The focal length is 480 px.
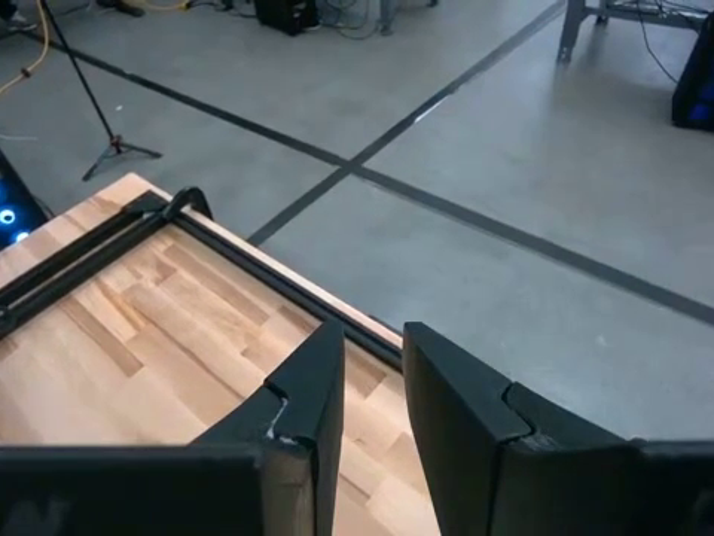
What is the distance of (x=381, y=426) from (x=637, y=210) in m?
1.902

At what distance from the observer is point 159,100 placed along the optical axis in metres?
3.011

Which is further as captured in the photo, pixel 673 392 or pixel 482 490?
pixel 673 392

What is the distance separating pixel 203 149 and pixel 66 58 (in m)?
2.001

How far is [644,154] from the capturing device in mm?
2262

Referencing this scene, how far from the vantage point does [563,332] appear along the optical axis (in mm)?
1633

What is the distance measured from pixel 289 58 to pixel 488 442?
11.602 feet

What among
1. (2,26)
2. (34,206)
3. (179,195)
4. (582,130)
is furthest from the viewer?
(2,26)

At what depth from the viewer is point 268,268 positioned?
688 mm

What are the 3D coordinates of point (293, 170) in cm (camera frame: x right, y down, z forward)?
(-31.3, -47.8, 237.3)

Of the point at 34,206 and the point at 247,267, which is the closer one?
the point at 247,267

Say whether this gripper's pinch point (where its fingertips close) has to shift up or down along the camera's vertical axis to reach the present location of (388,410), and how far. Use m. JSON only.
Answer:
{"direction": "down", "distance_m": 0.138}

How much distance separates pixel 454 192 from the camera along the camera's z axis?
2.163m

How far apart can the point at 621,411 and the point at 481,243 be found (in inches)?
30.48

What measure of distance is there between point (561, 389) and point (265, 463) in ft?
5.336

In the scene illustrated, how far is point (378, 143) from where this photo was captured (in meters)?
2.471

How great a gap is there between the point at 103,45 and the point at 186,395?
411.9 centimetres

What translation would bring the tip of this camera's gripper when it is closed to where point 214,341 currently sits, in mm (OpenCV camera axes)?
(-189, 76, 507)

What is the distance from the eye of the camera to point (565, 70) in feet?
9.304

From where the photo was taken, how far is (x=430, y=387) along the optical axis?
87 mm

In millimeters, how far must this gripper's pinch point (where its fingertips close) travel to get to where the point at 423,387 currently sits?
19

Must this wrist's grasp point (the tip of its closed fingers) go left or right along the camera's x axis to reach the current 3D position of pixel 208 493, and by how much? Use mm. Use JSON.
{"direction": "left", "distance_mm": 17}

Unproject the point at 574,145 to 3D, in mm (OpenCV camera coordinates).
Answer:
(1036, -585, 2345)

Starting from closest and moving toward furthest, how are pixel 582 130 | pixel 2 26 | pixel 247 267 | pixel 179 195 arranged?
pixel 247 267, pixel 179 195, pixel 582 130, pixel 2 26

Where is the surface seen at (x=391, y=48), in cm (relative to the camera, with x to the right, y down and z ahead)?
(22.9, -146.2, 323.2)

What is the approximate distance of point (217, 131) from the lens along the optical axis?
268.0cm
